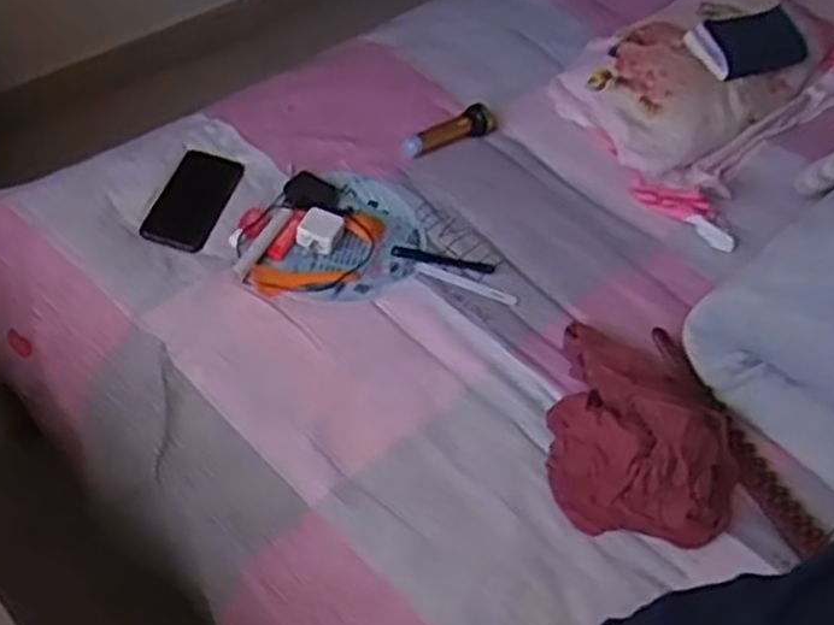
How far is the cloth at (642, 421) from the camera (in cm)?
97.1
